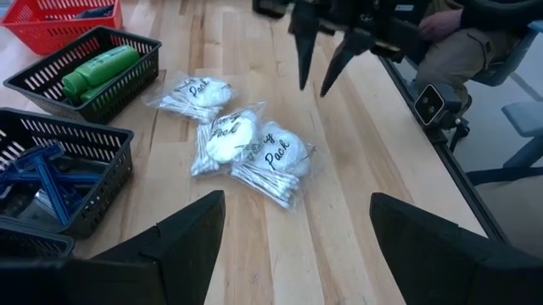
> Is the packs located at (x=242, y=148) located on the left relative to the gripper in this image?
(a) Yes
(b) No
(a)
> How far vertically does the green packet located at (x=100, y=69) sit from the gripper's forward line, in the gripper's own frame?
(a) up by 0.039 m
(b) down by 0.039 m
(a)
> What distance is the packs located at (x=242, y=148) from the camera at?
(a) 0.521 m
(b) 0.092 m
(c) 0.292 m
(d) 0.164 m
(c)
> How far does the hand need to go straight ahead to be even with the green packet located at (x=100, y=69)?
(a) 0.125 m
(b) 0.265 m
(b)
> Where does the green packet located at (x=100, y=69) sit laterally compared with the fingertips?
(a) right by 0.232 m
(b) left by 0.232 m
(b)
